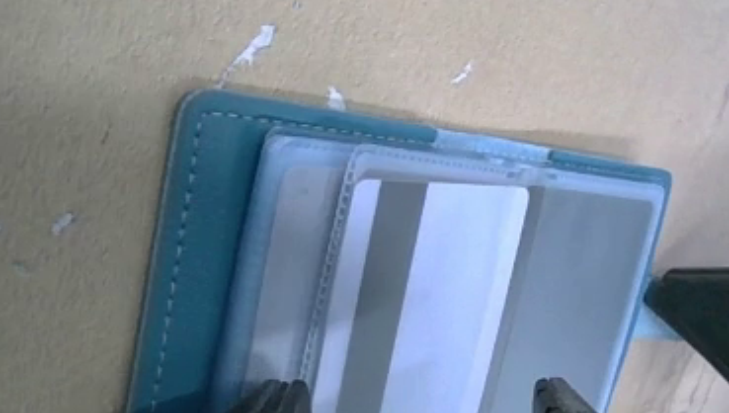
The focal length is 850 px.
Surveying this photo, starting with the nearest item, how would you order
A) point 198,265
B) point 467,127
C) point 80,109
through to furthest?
point 80,109 < point 198,265 < point 467,127

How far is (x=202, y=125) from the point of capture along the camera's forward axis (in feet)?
0.452

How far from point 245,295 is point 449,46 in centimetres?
6.7

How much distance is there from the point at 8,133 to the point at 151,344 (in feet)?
0.137

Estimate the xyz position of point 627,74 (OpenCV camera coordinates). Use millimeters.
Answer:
(74, -37, 234)

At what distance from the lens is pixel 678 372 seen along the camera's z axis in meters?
0.337

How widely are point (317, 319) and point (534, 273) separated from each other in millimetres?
71

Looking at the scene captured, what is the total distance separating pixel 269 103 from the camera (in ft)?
0.480

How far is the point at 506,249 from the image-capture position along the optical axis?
200mm

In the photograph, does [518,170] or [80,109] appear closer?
[80,109]

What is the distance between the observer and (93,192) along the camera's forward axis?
12.9 centimetres

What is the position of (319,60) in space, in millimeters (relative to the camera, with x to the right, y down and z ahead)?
(-7, -25, 153)

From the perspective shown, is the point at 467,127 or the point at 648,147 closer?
the point at 467,127

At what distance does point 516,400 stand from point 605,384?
0.153 feet

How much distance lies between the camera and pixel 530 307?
0.213 meters

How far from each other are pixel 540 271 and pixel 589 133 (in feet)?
0.142

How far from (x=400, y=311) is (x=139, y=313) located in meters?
0.058

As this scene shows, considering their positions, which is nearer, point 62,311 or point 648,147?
point 62,311

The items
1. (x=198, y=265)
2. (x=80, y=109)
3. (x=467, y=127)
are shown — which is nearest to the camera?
(x=80, y=109)

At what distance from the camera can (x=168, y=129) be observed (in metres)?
0.135

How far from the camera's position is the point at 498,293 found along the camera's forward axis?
0.663ft

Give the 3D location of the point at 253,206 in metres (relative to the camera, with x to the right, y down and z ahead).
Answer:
(-0.018, 0.000, 0.147)

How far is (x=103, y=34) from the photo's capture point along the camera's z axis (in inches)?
4.88
